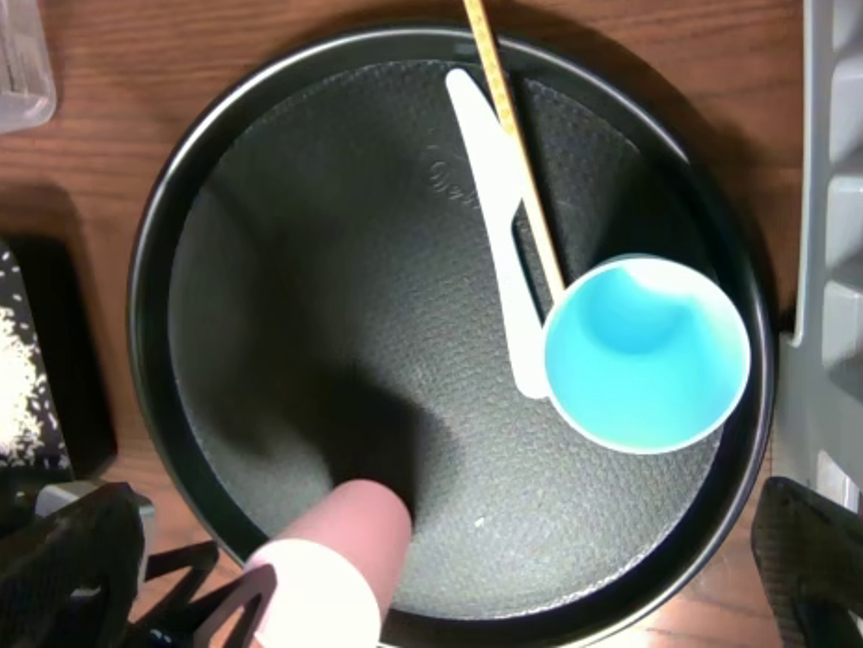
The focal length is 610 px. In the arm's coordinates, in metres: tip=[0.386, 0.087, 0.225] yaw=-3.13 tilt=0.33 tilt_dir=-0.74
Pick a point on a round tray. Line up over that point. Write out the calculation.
Round tray: at (317, 339)
Going straight down, the gripper lands at: (543, 323)
Offset right in the picture ~ -0.139 m
Offset up in the picture ~ -0.036 m
Picture right, in the arm's axes = (cos(yaw), sin(yaw)) = (cos(-3.13), sin(-3.13)) = (-1.000, -0.012)
Picture up, in the arm's axes = (-sin(yaw), cos(yaw)) = (0.012, -1.000)
Move = offset right * picture right + offset up * picture up = -0.139 * (-1.000, -0.012) + (-0.036) * (0.012, -1.000) = (0.139, 0.038) m
Target = tip + move = (0.386, 0.087) + (0.139, 0.038) = (0.525, 0.125) m
Length of the move = sqrt(0.139**2 + 0.038**2) = 0.144 m
Lined up before moving (within 0.02 m)? 0.144 >= 0.02, so no
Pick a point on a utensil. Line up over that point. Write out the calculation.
Utensil: at (486, 142)
Going straight down, the gripper lands at: (543, 323)
Offset right in the picture ~ -0.037 m
Offset up in the picture ~ 0.074 m
Picture right, in the arm's axes = (cos(yaw), sin(yaw)) = (cos(-3.13), sin(-3.13)) = (-1.000, -0.012)
Picture up, in the arm's axes = (-sin(yaw), cos(yaw)) = (0.012, -1.000)
Move = offset right * picture right + offset up * picture up = -0.037 * (-1.000, -0.012) + 0.074 * (0.012, -1.000) = (0.038, -0.074) m
Target = tip + move = (0.386, 0.087) + (0.038, -0.074) = (0.424, 0.013) m
Length of the move = sqrt(0.038**2 + (-0.074)**2) = 0.083 m
Lined up before moving (within 0.02 m)? 0.083 >= 0.02, so no
